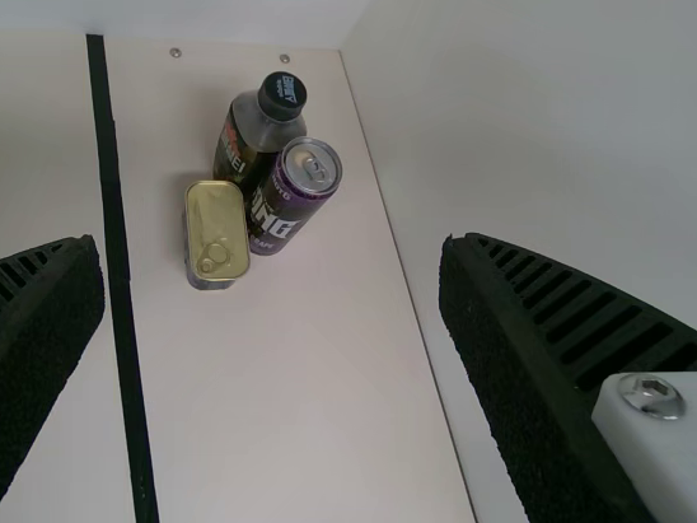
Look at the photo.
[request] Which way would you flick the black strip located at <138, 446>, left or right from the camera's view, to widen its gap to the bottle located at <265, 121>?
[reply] left
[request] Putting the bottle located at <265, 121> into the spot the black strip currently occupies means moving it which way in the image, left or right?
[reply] left
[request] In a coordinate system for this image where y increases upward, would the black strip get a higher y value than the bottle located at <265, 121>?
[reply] no
